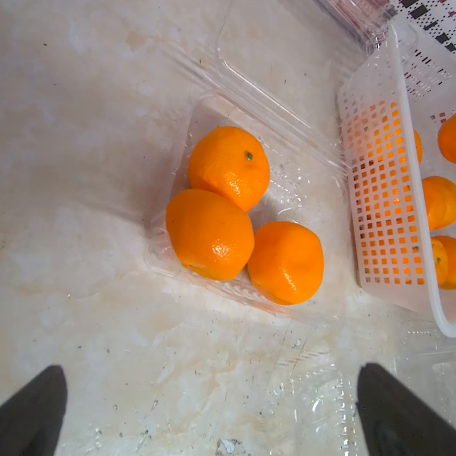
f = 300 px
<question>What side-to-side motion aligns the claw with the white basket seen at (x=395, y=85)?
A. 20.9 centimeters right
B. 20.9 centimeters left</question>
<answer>A</answer>
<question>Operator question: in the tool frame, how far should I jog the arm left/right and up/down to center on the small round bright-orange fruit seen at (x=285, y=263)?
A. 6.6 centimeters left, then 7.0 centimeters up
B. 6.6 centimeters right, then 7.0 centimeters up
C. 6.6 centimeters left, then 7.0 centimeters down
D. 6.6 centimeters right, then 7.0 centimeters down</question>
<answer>D</answer>
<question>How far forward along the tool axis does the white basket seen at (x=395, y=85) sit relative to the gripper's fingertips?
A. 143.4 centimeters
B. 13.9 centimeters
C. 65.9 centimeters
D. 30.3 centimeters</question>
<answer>D</answer>
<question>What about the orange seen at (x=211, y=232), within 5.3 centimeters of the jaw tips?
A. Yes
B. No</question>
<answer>B</answer>
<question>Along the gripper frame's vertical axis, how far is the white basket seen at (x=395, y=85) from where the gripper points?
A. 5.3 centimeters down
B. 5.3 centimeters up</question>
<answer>B</answer>
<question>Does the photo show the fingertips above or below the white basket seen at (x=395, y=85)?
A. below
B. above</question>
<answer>A</answer>
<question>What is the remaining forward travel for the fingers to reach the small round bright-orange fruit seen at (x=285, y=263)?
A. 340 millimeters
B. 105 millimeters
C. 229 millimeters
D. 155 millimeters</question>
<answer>D</answer>
